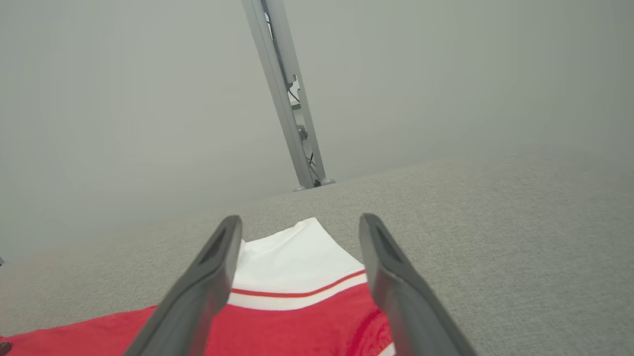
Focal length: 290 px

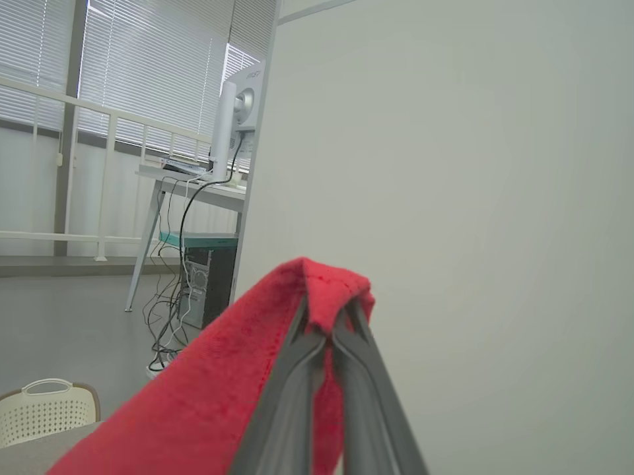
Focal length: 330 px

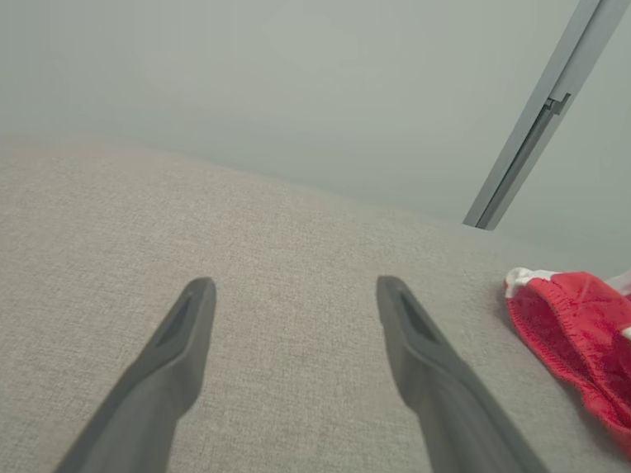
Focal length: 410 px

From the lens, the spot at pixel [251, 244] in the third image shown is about 12.0 in away.
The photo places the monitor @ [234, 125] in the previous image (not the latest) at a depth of 40.5 in.
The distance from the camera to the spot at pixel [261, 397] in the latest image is 7.9 in.
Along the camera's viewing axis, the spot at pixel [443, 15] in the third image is 23.5 in out.
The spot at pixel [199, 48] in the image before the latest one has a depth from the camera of 71.8 in.
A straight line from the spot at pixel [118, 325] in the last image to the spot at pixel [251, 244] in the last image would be 4.5 in long.
